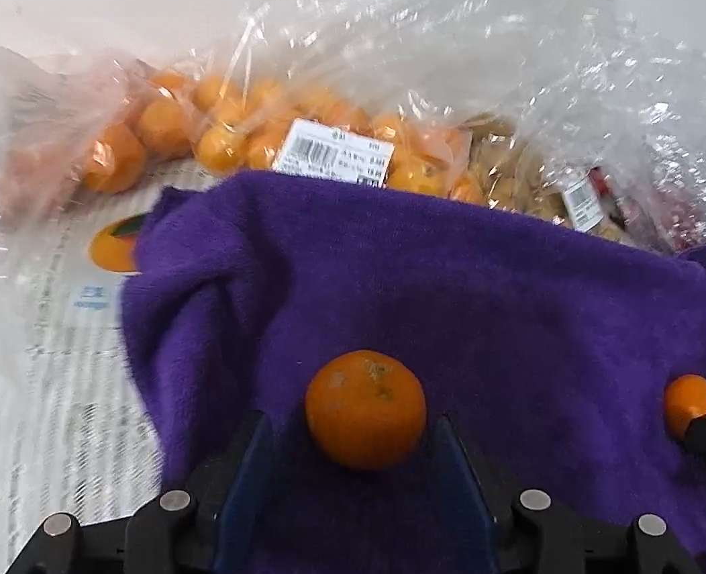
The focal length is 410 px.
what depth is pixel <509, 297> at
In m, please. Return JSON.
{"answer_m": 0.205}
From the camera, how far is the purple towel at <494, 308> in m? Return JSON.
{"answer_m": 0.198}
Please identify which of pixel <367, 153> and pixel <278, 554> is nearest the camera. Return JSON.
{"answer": "pixel <278, 554>"}
